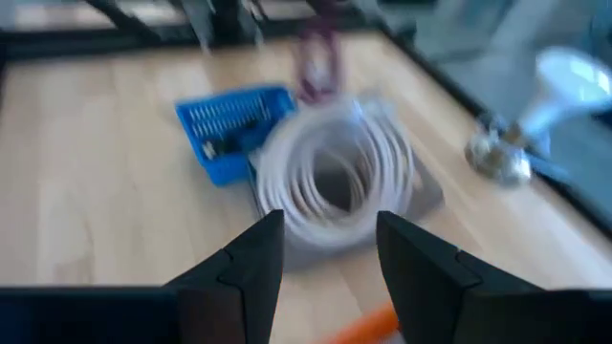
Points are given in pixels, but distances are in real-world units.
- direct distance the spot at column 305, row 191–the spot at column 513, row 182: 14.3 in
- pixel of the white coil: column 335, row 177
